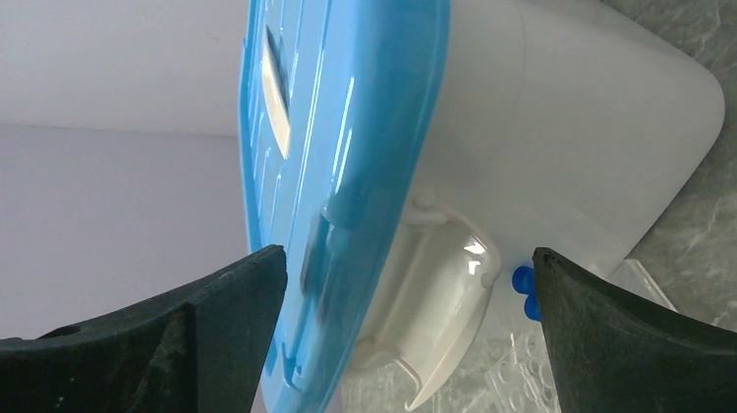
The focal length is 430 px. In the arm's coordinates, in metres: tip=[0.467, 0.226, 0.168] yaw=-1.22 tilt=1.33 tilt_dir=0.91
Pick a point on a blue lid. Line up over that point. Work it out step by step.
Blue lid: pixel (351, 22)
Going straight down, the gripper lands at: (407, 254)
Error right in the image ~ 0.043 m (measured parallel to the ground, though from here the point appears left of the landing spot)
Error up in the image ~ 0.057 m
Image right, in the arm's axes = (cos(yaw), sin(yaw)) = (cos(-1.22), sin(-1.22)) = (0.344, -0.939)
Image up, in the arm's axes = (-sin(yaw), cos(yaw)) = (0.939, 0.344)
Move = error right * image right + error up * image up = 0.043 * (0.344, -0.939) + 0.057 * (0.939, 0.344) = (0.068, -0.021) m
Target = tip + move = (0.467, 0.226) + (0.068, -0.021) = (0.535, 0.205) m
Distance to move = sqrt(0.068**2 + (-0.021)**2) = 0.071 m
Lined up before moving (within 0.02 m)? 0.071 >= 0.02, so no
